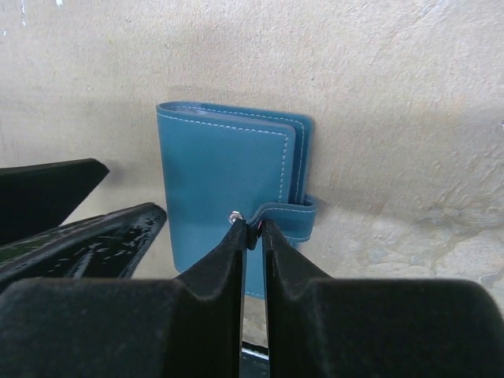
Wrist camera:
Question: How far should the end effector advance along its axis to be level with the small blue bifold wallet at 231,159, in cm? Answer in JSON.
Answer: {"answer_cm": 2.4}

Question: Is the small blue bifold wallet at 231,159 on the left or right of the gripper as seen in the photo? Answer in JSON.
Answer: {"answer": "left"}

